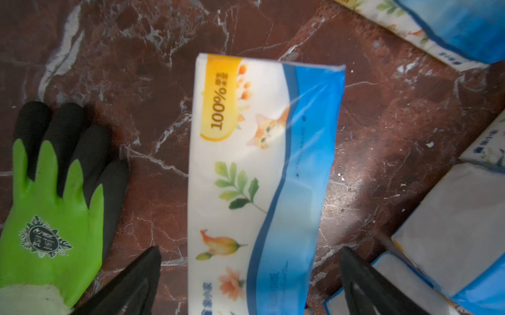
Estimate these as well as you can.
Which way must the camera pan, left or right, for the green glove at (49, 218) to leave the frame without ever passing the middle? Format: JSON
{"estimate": "right"}
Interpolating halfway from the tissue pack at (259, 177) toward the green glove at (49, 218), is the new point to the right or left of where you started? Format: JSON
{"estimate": "left"}
